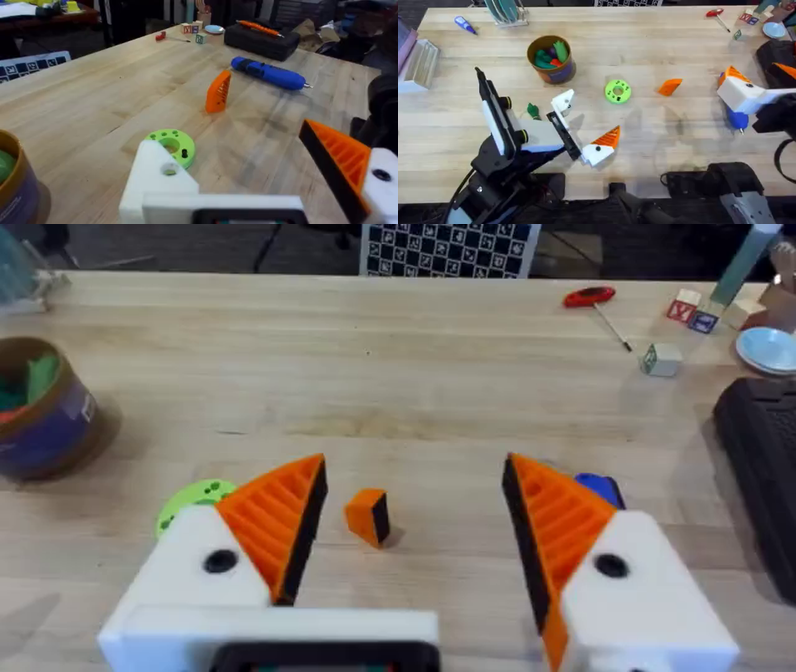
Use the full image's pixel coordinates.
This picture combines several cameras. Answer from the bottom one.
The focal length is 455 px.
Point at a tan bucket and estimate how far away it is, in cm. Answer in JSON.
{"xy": [37, 405], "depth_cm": 44.4}
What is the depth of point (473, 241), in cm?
154.4
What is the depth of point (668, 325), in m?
0.632
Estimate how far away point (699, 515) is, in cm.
46.3
